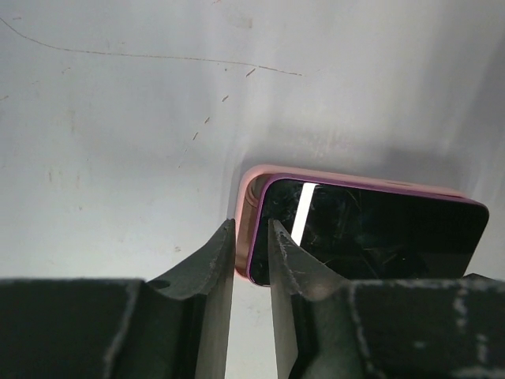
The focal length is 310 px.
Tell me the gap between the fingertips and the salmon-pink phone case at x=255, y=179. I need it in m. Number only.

0.037

